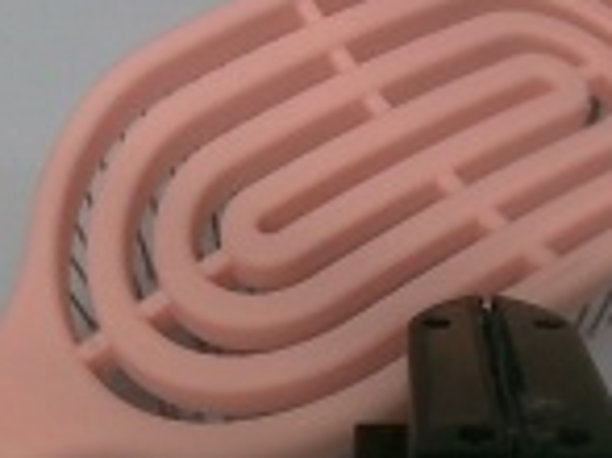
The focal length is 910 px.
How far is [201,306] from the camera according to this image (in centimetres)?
11.5

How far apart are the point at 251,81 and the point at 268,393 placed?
53mm

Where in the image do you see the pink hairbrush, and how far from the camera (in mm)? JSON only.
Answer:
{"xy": [347, 272], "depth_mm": 119}

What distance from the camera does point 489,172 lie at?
0.444ft

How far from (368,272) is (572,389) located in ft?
0.13

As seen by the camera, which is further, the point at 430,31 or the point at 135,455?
the point at 430,31

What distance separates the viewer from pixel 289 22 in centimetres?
14.7

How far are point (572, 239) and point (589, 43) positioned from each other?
0.140 ft

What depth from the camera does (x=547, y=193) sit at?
0.428ft

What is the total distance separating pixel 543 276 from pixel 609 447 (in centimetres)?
4.6

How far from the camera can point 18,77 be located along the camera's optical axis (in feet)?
0.61

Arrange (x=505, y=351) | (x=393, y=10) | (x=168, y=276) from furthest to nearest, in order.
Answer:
(x=393, y=10), (x=168, y=276), (x=505, y=351)

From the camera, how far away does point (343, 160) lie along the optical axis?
13.0 cm

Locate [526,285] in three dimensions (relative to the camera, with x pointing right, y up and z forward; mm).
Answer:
(29, -7, 117)

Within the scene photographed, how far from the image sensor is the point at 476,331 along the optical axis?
97mm

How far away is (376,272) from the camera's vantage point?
118 mm

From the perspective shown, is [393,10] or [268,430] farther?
[393,10]

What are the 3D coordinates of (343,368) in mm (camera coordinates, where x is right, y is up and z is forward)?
(5, -17, 108)
